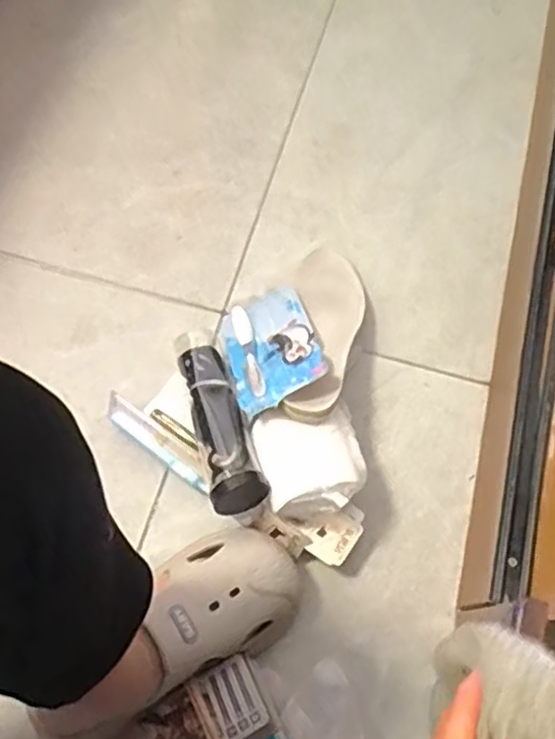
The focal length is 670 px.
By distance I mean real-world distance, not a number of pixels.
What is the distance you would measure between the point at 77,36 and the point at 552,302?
712 mm

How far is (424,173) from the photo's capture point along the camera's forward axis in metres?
0.809

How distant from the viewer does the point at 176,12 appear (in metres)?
0.980

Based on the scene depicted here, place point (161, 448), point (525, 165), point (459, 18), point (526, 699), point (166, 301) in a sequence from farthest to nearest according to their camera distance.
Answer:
point (459, 18) → point (525, 165) → point (166, 301) → point (161, 448) → point (526, 699)

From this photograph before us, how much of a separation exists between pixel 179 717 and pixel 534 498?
1.121 ft

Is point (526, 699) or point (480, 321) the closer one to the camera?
point (526, 699)

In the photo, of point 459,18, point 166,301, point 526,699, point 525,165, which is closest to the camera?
point 526,699

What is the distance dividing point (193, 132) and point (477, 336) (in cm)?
41.9

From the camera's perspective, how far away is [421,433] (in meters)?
0.689

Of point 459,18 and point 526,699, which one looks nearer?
point 526,699

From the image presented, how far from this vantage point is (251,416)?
2.007ft

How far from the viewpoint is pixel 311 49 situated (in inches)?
34.55

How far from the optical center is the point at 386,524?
654mm

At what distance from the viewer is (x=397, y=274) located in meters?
0.753

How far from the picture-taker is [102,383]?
693 millimetres

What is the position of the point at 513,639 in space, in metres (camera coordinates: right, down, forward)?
(0.105, 0.121, 0.304)

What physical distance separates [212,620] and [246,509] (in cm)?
9.9

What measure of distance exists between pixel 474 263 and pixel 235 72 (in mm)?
386

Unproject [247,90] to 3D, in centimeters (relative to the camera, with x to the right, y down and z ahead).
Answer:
(-3.8, -35.1, 83.5)

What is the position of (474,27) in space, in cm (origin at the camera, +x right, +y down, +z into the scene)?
(27.2, -47.3, 91.8)

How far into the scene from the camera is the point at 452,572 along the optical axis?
62.8 cm

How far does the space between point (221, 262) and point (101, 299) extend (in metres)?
0.140

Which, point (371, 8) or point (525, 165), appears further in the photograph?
point (371, 8)
